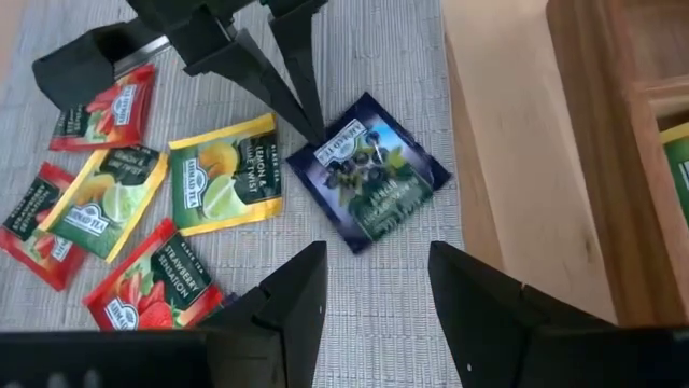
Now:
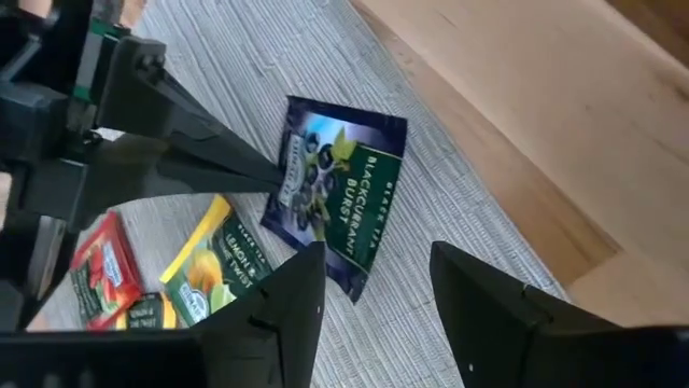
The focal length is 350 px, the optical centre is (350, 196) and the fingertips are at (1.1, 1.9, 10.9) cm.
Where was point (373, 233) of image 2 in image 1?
[391, 222]
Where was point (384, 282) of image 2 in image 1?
[386, 254]
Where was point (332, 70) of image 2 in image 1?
[408, 91]
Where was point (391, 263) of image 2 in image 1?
[396, 245]
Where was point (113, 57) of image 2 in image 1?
out of view
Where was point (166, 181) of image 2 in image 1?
[258, 83]
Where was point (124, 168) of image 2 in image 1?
[247, 57]
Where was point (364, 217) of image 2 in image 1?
[389, 208]
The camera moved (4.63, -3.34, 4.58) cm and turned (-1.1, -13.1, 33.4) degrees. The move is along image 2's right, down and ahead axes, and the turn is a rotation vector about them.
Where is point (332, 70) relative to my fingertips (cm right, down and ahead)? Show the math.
Same point in image 1: (408, 91)
Lens distortion: small
With the camera's turn undone = (408, 91) rotated by (1.1, 13.1, -33.4) degrees = (416, 40)
Parallax in x = 416 − 332 = 84 px
Pixels from centre = 416 − 350 = 66 px
Depth = (focal length × move right − pixels from centre × move ahead) / parallax = (350 × 4.63 − 66 × 4.58) / 84 = (1620.5 − 302.28) / 84 = 1318.22 / 84 = 15.7 cm
Right of the camera = (x − centre x) × depth / focal length = (332 − 350) × 15.7 / 350 = -0.8 cm
Down from the camera = (y − centre y) × depth / focal length = (70 − 196) × 15.7 / 350 = -5.7 cm
From the fingertips = (right, down, depth) − fingertips = (-0.8, -5.7, 15.7) − (1.1, 1.9, 10.9) = (-1.9, -7.6, 4.8) cm
Between the fingers? no
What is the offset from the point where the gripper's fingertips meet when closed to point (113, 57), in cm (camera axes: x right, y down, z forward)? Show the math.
Same point in image 1: out of view, so can't triangulate
Depth ≈ 11.9 cm
Right of the camera ≈ -8.2 cm
Down from the camera ≈ -4.8 cm
From the fingertips = (right, down, depth) − fingertips = (-8.2, -4.8, 11.9) − (1.1, 1.9, 10.9) = (-9.3, -6.7, 1.0) cm
Between the fingers? no
